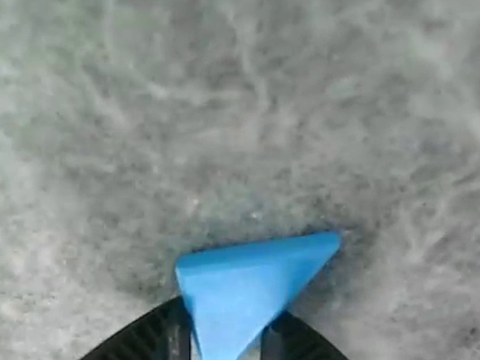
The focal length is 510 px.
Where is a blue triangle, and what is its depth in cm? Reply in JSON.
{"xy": [247, 293], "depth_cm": 10.4}
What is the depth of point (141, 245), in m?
0.11
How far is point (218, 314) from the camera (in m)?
0.11
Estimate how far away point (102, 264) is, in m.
0.11
